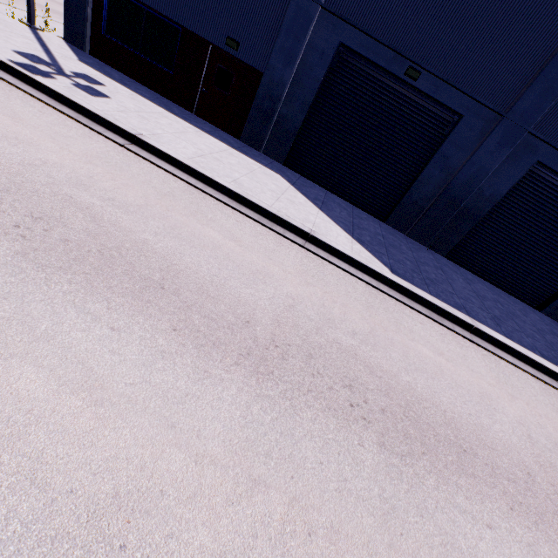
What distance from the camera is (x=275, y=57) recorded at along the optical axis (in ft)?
32.3

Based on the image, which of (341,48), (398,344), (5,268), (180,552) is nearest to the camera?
(180,552)

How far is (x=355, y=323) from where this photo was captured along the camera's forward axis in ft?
17.8

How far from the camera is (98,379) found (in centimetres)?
267

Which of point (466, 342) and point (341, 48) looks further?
point (341, 48)

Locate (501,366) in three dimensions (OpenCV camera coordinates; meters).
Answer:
(5.50, 2.16, 6.89)

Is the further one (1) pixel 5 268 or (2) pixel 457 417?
(2) pixel 457 417

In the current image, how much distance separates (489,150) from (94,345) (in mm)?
12693

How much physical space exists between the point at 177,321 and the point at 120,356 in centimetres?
80

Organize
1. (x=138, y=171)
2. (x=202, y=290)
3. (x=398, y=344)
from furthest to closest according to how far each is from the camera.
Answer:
(x=138, y=171)
(x=398, y=344)
(x=202, y=290)

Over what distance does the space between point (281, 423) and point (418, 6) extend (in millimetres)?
12218

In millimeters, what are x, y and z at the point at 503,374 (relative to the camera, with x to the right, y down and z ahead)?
(5315, 2260, 6605)

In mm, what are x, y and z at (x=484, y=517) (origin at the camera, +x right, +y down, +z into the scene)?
(2511, 2916, 3412)

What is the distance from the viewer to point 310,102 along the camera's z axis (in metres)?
10.5

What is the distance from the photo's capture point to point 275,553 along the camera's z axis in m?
2.28

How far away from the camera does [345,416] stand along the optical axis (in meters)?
3.64

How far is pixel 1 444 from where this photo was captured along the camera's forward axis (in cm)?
206

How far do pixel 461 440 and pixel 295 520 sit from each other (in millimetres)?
3182

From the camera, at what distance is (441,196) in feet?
35.5

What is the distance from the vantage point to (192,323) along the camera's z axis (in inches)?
144

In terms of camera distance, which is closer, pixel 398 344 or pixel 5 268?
pixel 5 268

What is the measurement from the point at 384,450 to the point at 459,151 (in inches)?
428

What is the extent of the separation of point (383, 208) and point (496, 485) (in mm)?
10159
